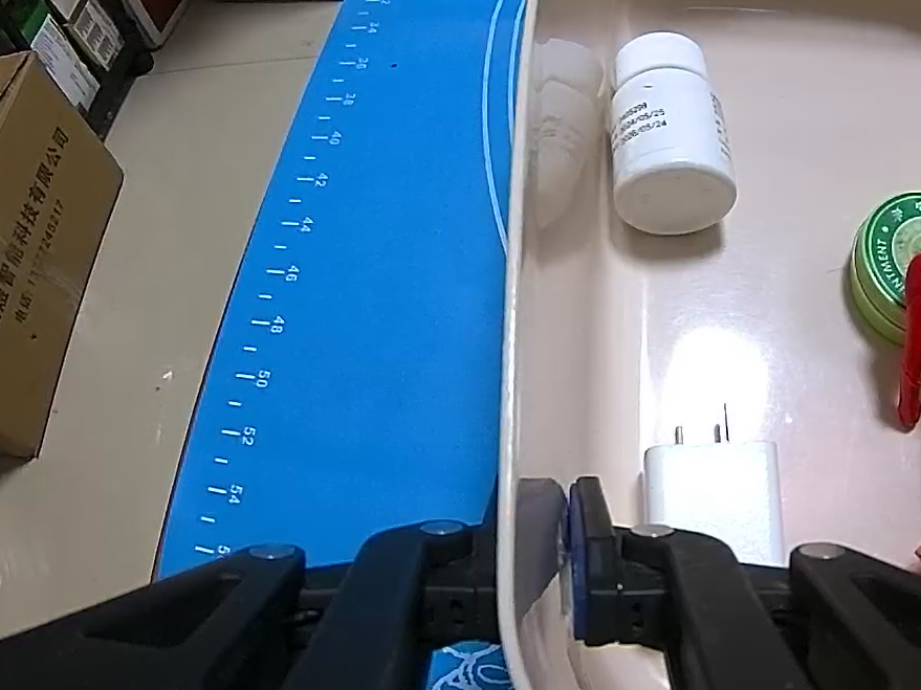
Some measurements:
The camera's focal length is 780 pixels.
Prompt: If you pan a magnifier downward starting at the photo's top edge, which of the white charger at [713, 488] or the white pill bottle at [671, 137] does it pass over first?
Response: the white pill bottle

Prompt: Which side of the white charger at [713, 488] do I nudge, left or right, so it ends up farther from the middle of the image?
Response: left

